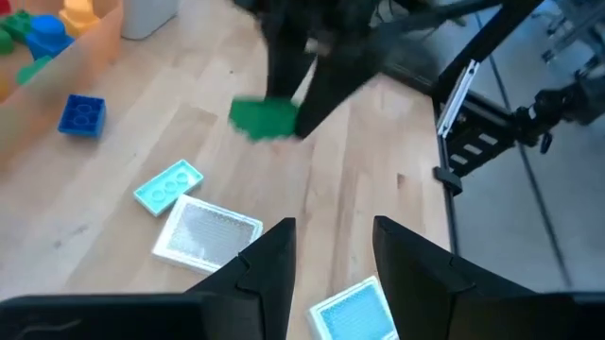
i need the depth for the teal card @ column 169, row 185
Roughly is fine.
Roughly 13 in
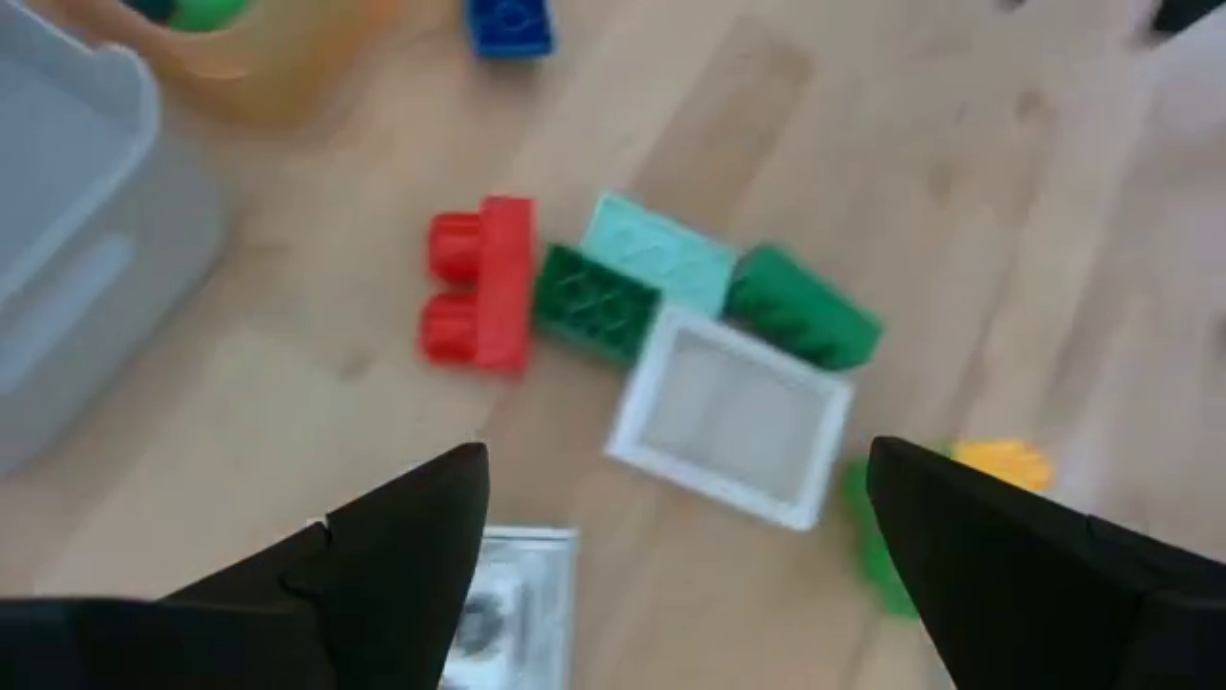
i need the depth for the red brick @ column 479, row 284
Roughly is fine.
Roughly 9 in
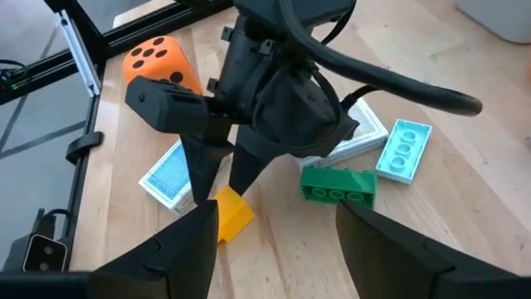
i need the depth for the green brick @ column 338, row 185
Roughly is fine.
Roughly 10 in
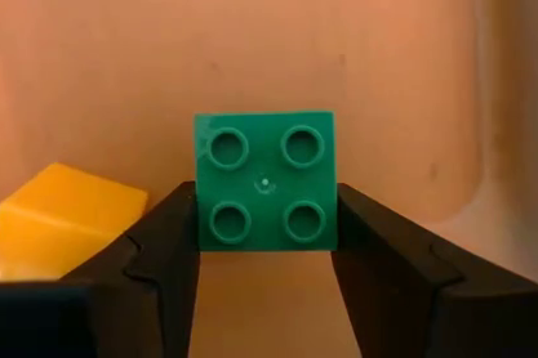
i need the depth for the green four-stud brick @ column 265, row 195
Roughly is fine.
Roughly 4 in
